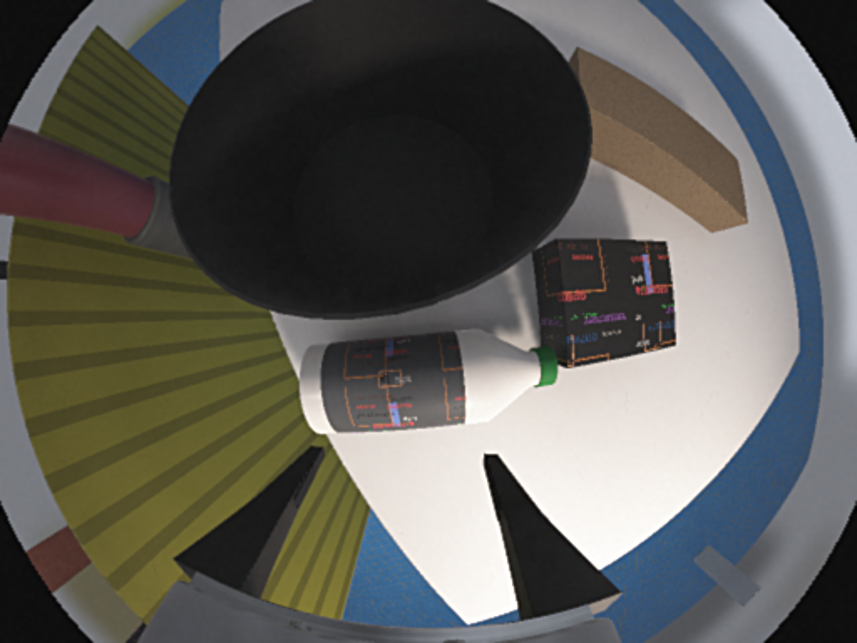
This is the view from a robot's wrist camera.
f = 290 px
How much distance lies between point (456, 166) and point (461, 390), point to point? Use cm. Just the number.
18.6
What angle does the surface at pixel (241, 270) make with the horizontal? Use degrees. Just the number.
88
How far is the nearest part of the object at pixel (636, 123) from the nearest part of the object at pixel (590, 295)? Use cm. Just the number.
8.4
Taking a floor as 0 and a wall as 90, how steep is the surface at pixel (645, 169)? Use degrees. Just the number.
90
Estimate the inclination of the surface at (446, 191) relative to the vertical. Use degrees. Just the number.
90
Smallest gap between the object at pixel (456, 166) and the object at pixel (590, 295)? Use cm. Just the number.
3.3
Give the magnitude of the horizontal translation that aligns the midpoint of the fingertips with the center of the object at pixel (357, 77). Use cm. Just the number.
16.7
